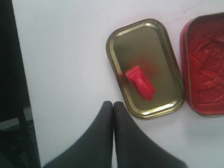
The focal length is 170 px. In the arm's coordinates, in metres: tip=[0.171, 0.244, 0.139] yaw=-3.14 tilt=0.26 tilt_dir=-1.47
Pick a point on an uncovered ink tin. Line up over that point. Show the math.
Uncovered ink tin: at (206, 70)
Where the gripper would land: (111, 87)
Error right in the picture ≈ 0.134 m
Error up in the picture ≈ 0.031 m
Picture right, in the arm's axes = (cos(yaw), sin(yaw)) = (cos(-3.14), sin(-3.14)) = (-1.000, -0.002)
Picture up, in the arm's axes = (-sin(yaw), cos(yaw)) = (0.002, -1.000)
Move = error right * picture right + error up * picture up = 0.134 * (-1.000, -0.002) + 0.031 * (0.002, -1.000) = (-0.134, -0.031) m
Target = tip + move = (0.171, 0.244) + (-0.134, -0.031) = (0.037, 0.213) m
Length of the move = sqrt((-0.134)^2 + (-0.031)^2) = 0.138 m
Already lined up (within 0.02 m)? 0.138 >= 0.02, so no
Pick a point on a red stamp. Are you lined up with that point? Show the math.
Red stamp: at (140, 83)
Where the gripper would land: (111, 87)
Error right in the picture ≈ 0.042 m
Error up in the picture ≈ 0.009 m
Picture right, in the arm's axes = (cos(yaw), sin(yaw)) = (cos(-3.14), sin(-3.14)) = (-1.000, -0.002)
Picture up, in the arm's axes = (-sin(yaw), cos(yaw)) = (0.002, -1.000)
Move = error right * picture right + error up * picture up = 0.042 * (-1.000, -0.002) + 0.009 * (0.002, -1.000) = (-0.042, -0.009) m
Target = tip + move = (0.171, 0.244) + (-0.042, -0.009) = (0.129, 0.235) m
Length of the move = sqrt((-0.042)^2 + (-0.009)^2) = 0.043 m
Lined up (within 0.02 m)? 0.043 >= 0.02, so no
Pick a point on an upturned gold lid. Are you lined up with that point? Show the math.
Upturned gold lid: at (150, 42)
Where the gripper would land: (111, 87)
Error right in the picture ≈ 0.055 m
Error up in the picture ≈ 0.069 m
Picture right, in the arm's axes = (cos(yaw), sin(yaw)) = (cos(-3.14), sin(-3.14)) = (-1.000, -0.002)
Picture up, in the arm's axes = (-sin(yaw), cos(yaw)) = (0.002, -1.000)
Move = error right * picture right + error up * picture up = 0.055 * (-1.000, -0.002) + 0.069 * (0.002, -1.000) = (-0.055, -0.069) m
Target = tip + move = (0.171, 0.244) + (-0.055, -0.069) = (0.116, 0.175) m
Length of the move = sqrt((-0.055)^2 + (-0.069)^2) = 0.088 m
Lined up (within 0.02 m)? 0.088 >= 0.02, so no
